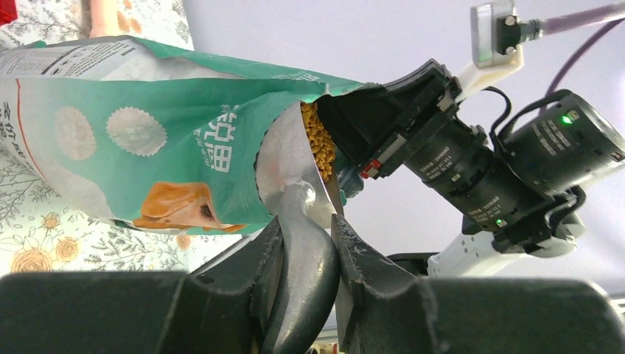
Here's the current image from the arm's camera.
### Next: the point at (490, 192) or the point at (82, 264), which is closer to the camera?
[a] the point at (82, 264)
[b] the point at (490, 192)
[b] the point at (490, 192)

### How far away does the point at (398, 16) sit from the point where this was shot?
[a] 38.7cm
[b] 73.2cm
[b] 73.2cm

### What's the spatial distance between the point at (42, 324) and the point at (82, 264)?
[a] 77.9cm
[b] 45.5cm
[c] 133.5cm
[b] 45.5cm

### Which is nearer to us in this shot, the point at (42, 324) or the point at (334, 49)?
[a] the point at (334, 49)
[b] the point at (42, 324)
[b] the point at (42, 324)

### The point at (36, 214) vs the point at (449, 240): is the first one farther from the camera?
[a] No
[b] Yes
[a] No

